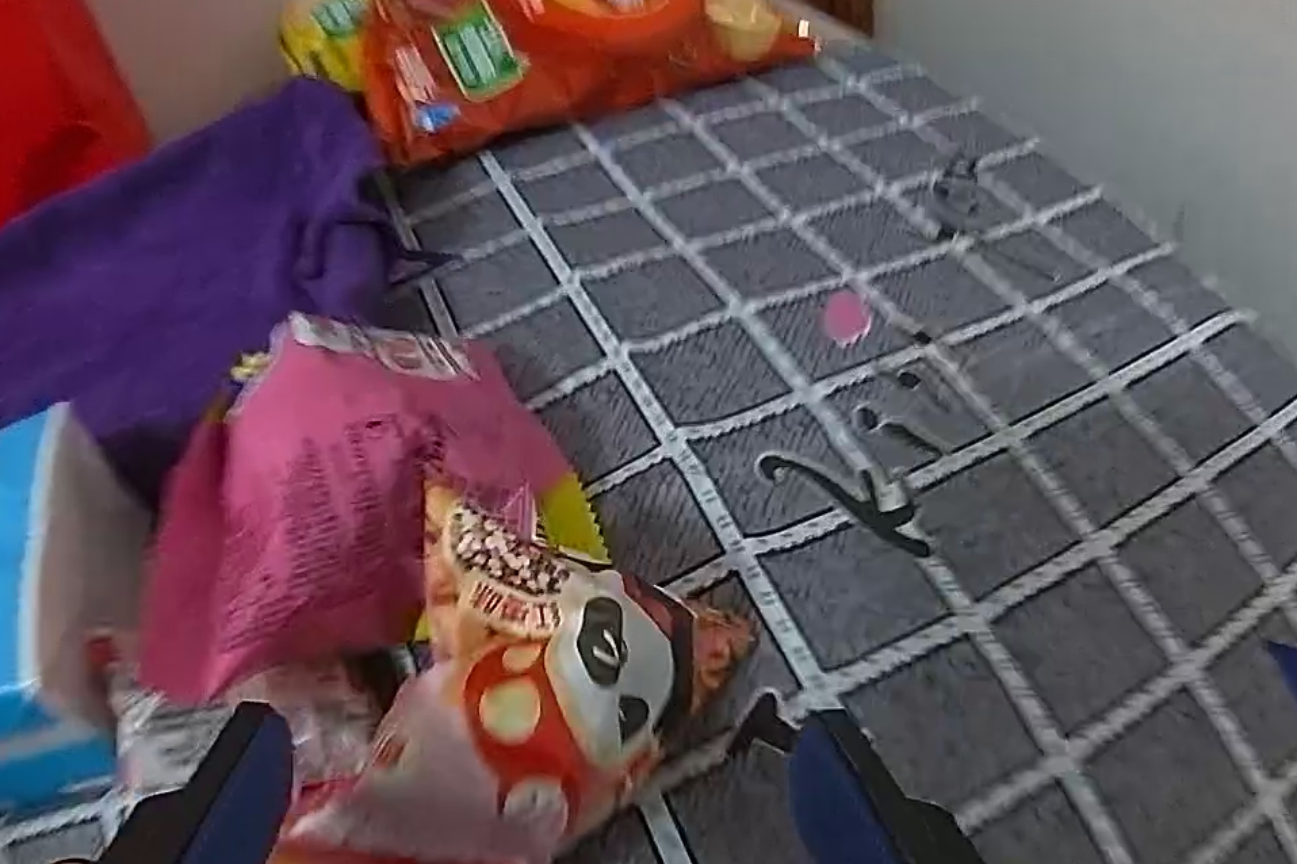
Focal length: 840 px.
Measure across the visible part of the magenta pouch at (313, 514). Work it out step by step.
Physical size ≈ 6.7 cm
Edge pixels: (227, 401), (408, 638)
Apparent size = √((408 − 227)² + (638 − 401)²) = 298 px
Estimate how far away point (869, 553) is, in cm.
18.5
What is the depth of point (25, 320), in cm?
33.3
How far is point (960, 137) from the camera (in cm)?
28.7
